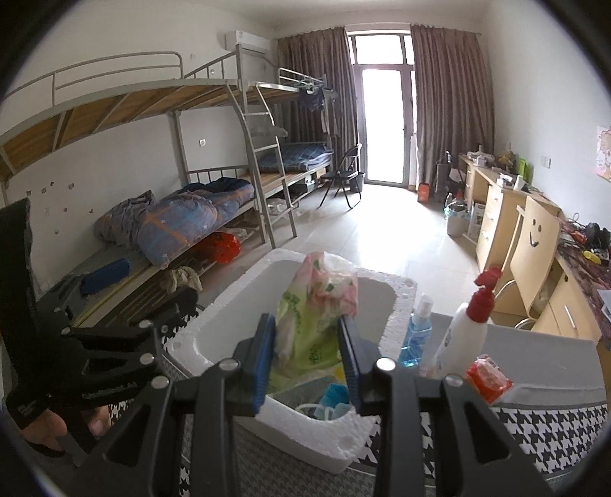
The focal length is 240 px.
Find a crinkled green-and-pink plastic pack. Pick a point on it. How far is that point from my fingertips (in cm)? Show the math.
Where the fingertips would meet: at (307, 325), depth ≈ 12.9 cm
Crinkled green-and-pink plastic pack: at (313, 325), depth ≈ 10.9 cm
Ahead = object depth − fingertip depth = 10.9 − 12.9 = -2.0 cm
Right of the fingertips ≈ 0.3 cm
Down from the fingertips ≈ -0.6 cm
Straight-line distance = √(ahead² + right² + down²) = √((-2.0)² + 0.3² + (-0.6)²) = 2.1 cm
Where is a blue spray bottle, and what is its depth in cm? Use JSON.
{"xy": [416, 337], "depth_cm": 25.8}
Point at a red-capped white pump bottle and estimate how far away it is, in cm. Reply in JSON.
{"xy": [464, 333], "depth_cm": 18.4}
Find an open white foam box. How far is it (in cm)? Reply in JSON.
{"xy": [386, 333], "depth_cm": 16.9}
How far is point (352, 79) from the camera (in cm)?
265.9
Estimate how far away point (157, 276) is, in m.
1.571
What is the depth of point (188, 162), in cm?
222.2
